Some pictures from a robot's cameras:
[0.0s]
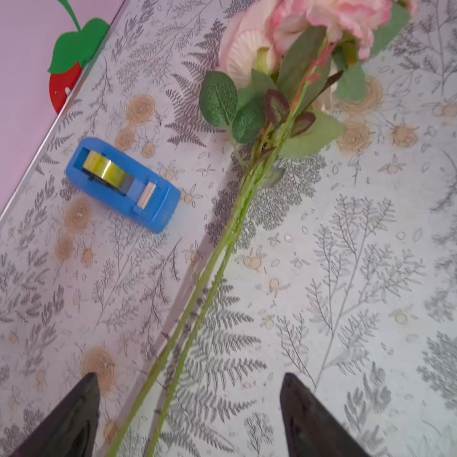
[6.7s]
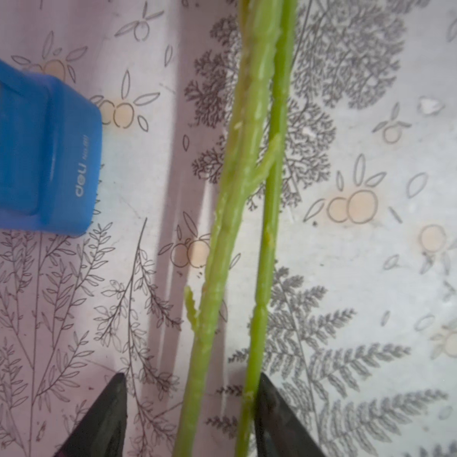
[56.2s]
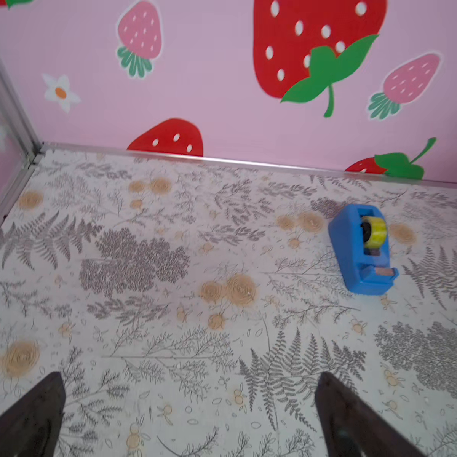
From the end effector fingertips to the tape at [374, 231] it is 0.339m.
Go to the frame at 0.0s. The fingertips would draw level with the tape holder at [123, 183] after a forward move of 0.178m.
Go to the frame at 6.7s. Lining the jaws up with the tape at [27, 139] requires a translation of 0.050m to the left and 0.078m up.
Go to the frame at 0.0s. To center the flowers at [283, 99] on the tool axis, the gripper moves 0.068m to the right and 0.088m up.
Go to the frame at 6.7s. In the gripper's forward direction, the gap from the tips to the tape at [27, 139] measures 0.019m.
